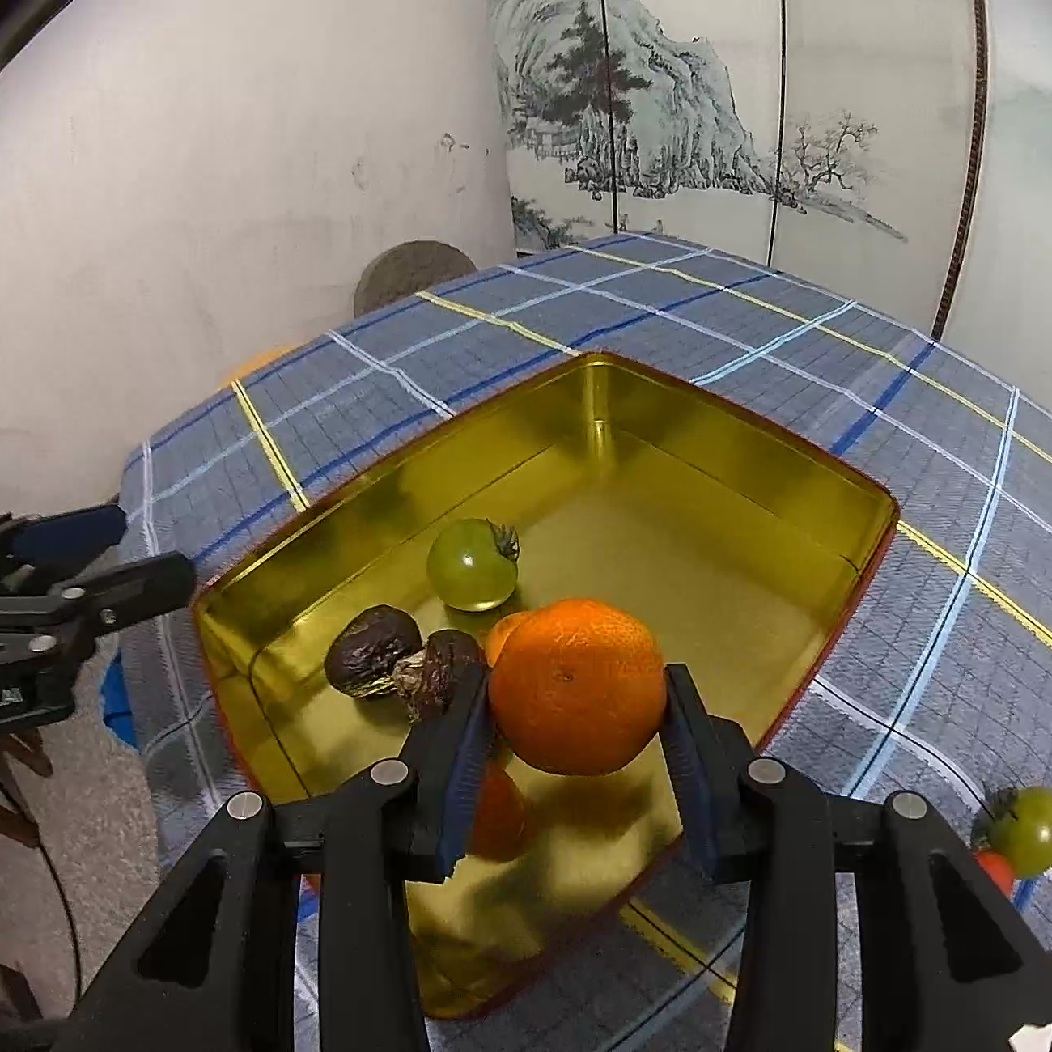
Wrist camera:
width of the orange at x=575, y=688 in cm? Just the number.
3.8
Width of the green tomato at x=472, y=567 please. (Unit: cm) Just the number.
3.6
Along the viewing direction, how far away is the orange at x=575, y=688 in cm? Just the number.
9.6
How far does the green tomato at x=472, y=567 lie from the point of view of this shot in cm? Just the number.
18.4
